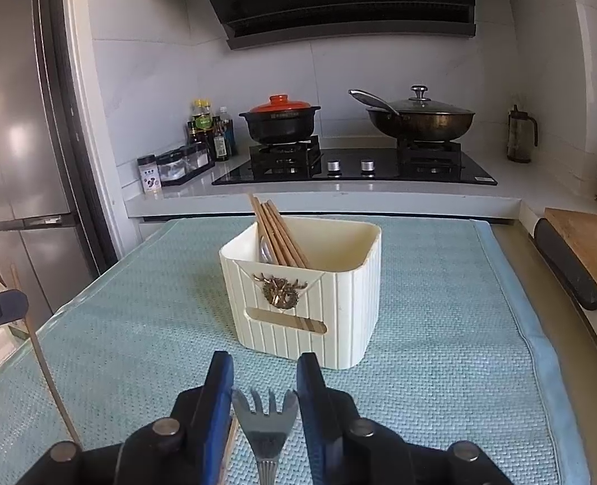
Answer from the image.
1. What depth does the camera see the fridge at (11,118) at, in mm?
About 802 mm
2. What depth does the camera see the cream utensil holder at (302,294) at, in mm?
About 327 mm
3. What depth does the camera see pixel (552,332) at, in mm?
About 353 mm
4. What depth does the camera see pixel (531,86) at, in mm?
About 874 mm
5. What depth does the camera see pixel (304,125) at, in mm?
About 975 mm
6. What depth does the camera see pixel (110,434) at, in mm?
About 278 mm
